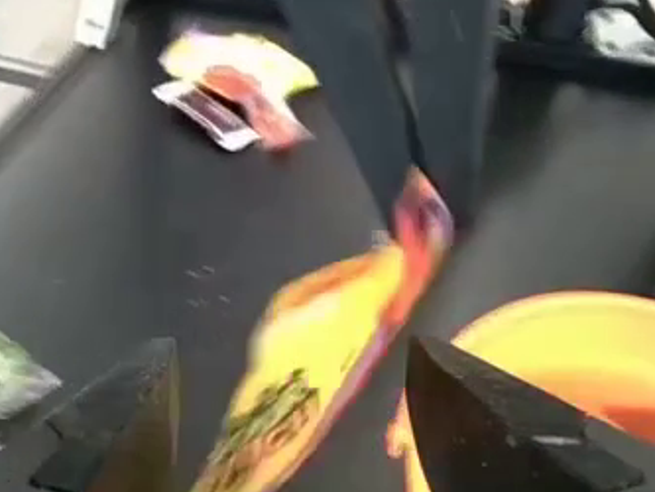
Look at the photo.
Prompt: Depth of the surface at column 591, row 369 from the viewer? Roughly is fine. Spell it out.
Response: twenty-five centimetres

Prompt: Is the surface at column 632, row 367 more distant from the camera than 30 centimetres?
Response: no

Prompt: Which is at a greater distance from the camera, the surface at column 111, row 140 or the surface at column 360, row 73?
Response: the surface at column 111, row 140

